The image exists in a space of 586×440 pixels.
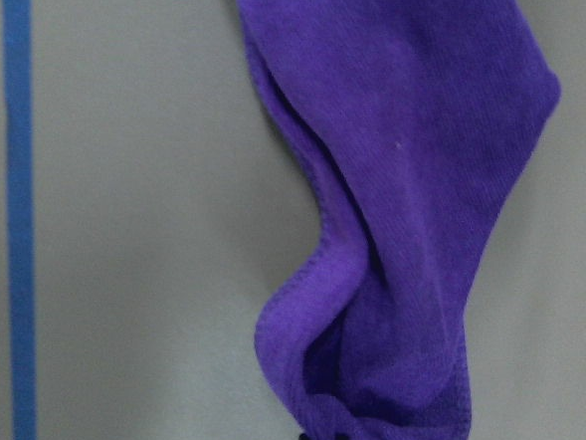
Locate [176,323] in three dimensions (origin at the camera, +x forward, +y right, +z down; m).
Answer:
(0.181, -0.046, 0.041)

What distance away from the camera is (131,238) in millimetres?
174

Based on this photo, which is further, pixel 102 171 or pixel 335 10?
pixel 102 171

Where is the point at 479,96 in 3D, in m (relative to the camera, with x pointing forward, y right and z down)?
(0.150, 0.060, -0.040)

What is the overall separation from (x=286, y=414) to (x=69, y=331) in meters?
0.093

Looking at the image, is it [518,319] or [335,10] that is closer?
[335,10]

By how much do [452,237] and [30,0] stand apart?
0.167 meters

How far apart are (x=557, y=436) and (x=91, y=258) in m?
0.205

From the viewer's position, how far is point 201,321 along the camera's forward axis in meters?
0.181

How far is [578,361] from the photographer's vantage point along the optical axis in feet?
0.624

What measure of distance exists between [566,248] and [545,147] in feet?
0.133

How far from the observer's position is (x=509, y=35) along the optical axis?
0.145 m

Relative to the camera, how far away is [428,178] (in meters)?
0.156

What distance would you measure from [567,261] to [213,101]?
149 millimetres

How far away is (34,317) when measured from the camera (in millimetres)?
179

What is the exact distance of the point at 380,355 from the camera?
160mm

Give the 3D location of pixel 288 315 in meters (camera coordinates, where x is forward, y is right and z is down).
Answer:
(0.162, -0.002, 0.033)

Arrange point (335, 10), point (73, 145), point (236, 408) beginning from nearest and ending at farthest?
point (335, 10) < point (73, 145) < point (236, 408)

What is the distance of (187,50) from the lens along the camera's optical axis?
0.526 ft

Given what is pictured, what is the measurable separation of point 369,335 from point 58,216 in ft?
0.402

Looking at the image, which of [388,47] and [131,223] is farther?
[131,223]

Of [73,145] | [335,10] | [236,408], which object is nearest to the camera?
[335,10]

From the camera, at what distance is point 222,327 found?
18.2 cm
